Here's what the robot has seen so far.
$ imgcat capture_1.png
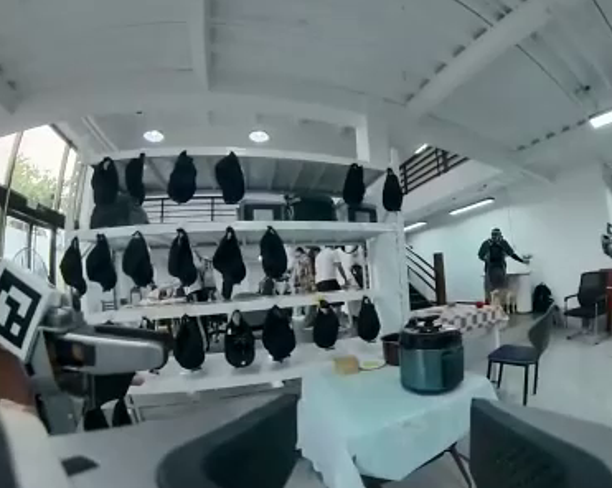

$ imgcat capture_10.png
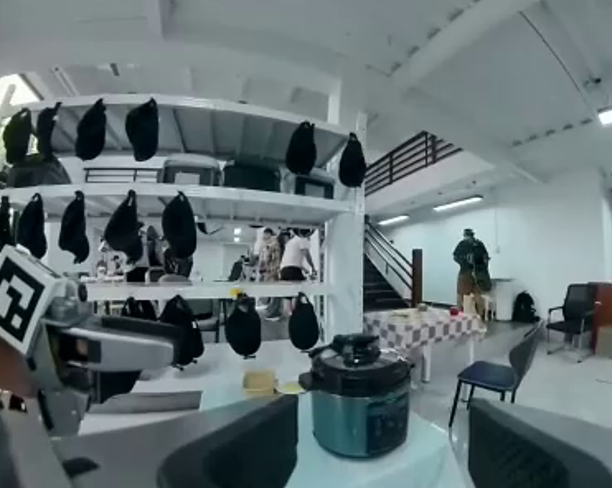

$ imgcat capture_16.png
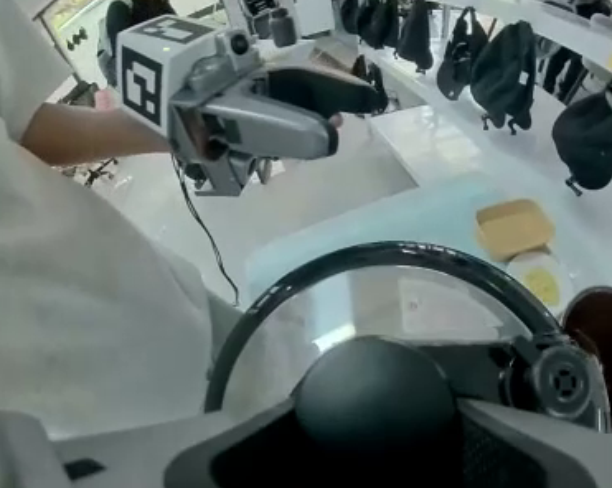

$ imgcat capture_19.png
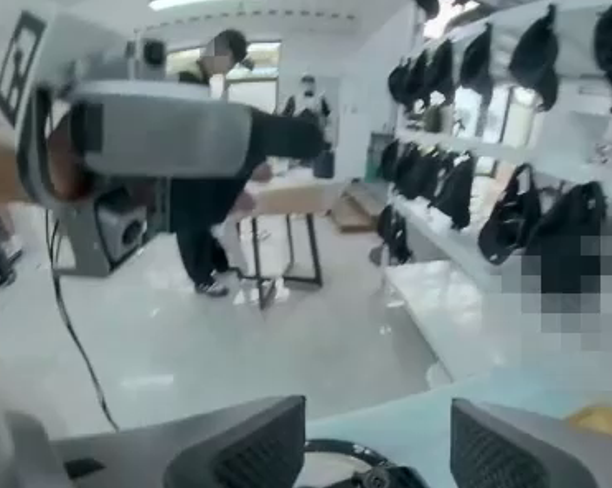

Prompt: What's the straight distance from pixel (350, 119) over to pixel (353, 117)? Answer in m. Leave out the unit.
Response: 0.06

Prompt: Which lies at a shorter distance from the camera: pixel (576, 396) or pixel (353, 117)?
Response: pixel (576, 396)

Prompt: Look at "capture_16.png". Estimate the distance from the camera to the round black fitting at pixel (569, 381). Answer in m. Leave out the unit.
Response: 0.06

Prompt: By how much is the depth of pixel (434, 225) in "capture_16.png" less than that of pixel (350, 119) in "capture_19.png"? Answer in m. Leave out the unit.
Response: 3.12

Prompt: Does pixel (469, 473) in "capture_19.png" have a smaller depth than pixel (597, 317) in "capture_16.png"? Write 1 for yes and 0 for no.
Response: 1

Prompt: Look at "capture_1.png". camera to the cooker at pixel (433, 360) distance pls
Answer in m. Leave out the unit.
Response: 0.71

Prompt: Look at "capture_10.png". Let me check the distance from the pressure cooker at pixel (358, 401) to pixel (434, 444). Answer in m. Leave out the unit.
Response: 0.26

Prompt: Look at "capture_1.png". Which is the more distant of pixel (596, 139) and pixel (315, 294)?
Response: pixel (596, 139)

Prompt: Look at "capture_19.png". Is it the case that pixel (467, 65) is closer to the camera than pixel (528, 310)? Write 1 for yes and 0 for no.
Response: 0

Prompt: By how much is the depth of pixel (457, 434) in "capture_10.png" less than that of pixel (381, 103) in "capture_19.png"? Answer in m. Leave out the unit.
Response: 2.42

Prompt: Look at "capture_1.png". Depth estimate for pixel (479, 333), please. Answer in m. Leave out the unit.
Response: 1.64

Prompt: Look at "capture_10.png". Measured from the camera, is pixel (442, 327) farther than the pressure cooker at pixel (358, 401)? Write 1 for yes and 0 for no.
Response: 1

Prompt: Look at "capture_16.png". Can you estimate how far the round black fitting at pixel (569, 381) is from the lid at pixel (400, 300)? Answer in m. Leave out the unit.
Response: 0.10

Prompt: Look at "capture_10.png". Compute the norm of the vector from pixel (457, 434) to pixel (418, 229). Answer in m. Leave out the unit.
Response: 5.06

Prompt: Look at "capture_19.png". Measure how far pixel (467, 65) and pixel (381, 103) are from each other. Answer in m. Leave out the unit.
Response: 3.47

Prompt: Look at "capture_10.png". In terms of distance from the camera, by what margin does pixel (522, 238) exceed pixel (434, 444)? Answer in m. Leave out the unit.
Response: 2.80

